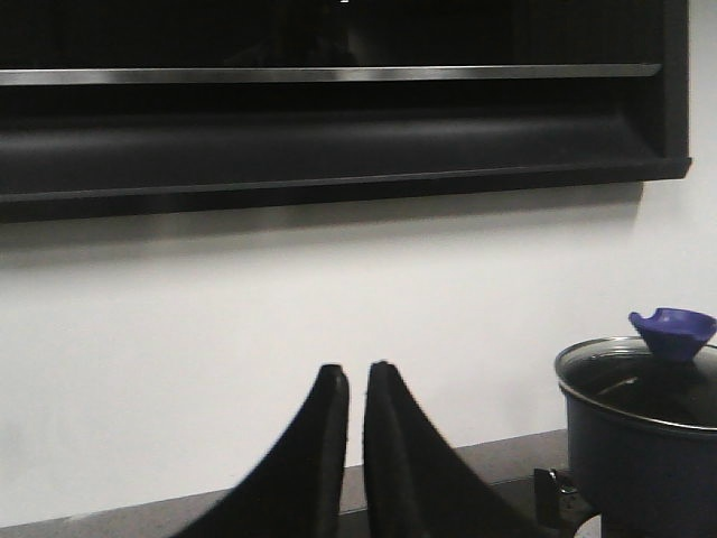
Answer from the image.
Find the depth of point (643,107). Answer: around 61.4 cm
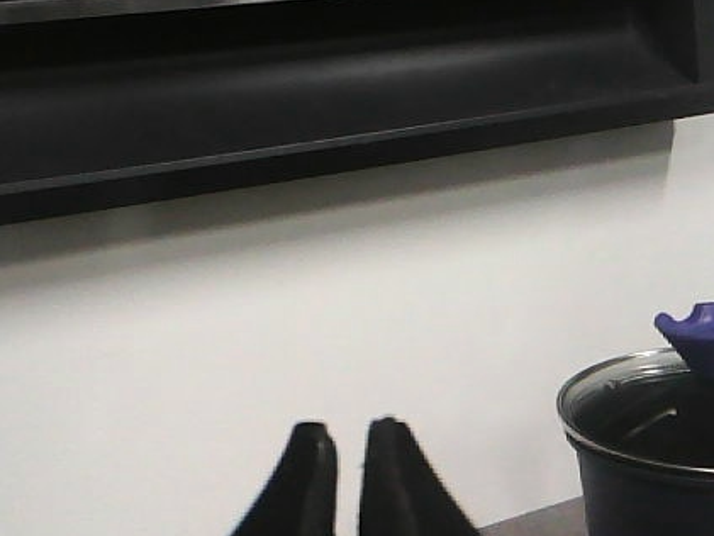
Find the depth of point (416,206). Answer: around 65.2 cm
